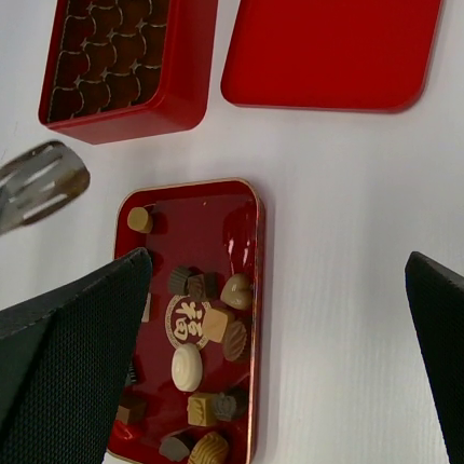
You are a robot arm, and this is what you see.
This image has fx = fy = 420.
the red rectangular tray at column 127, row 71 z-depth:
40.5 centimetres
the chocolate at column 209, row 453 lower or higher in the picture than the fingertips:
lower
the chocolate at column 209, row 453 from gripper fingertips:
23.5 centimetres
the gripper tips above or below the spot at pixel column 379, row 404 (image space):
above
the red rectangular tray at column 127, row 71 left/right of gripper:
left
